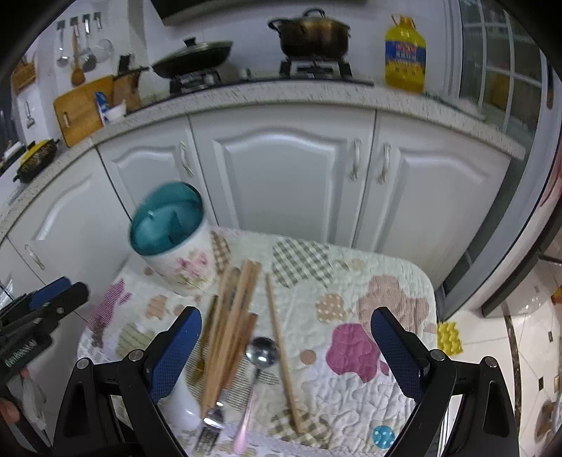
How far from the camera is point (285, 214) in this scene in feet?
2.047

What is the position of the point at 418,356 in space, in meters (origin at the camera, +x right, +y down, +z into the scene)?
(0.053, 0.042, 0.065)

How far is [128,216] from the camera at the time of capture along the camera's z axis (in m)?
0.753

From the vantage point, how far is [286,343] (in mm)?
266

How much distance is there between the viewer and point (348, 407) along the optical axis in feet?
0.655

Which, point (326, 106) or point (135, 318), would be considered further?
point (326, 106)

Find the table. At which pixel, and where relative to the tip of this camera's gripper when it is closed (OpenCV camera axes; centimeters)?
(369,352), offset (11.2, 9.9, 11.7)

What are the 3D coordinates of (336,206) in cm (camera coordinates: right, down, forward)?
(14.5, -11.8, 57.1)

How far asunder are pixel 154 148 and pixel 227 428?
679 millimetres

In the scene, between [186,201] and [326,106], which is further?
[326,106]

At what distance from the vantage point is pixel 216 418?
195 mm

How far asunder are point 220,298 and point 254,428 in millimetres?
193

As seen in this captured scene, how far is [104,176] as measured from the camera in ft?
1.894

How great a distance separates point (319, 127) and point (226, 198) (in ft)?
1.100

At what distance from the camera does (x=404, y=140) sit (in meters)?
0.391

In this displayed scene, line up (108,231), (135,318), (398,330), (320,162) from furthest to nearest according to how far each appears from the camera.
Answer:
(108,231)
(320,162)
(135,318)
(398,330)

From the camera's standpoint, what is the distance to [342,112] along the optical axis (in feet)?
1.250

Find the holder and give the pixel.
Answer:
(172, 238)

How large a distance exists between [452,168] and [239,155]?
0.552 m
